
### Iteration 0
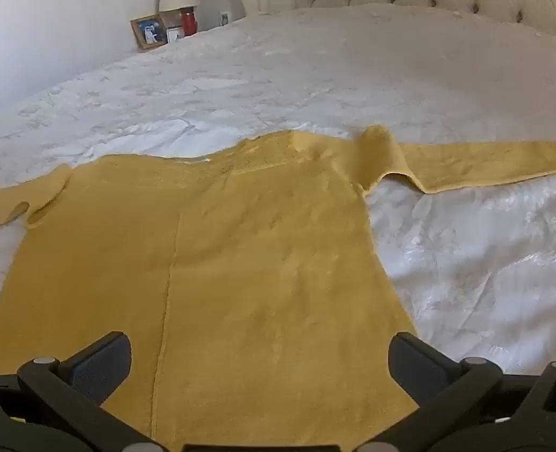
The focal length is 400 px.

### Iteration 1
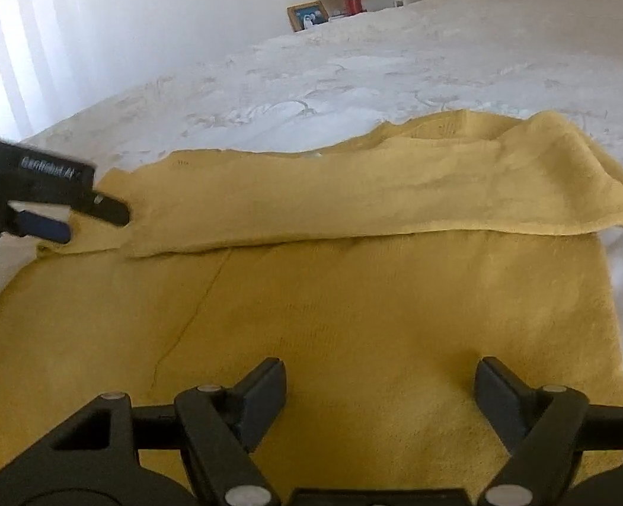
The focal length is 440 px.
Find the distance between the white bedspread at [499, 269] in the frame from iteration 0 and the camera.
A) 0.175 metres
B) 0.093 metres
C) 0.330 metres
C) 0.330 metres
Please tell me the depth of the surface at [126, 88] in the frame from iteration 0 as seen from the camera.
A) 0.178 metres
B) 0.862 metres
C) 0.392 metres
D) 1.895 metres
B) 0.862 metres
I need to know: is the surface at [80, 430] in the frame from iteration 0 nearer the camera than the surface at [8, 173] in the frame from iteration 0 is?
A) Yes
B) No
A) Yes
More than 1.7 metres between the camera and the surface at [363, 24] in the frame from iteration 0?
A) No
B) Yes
A) No
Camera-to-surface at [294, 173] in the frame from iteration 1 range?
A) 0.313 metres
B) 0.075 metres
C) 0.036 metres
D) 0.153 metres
A) 0.313 metres
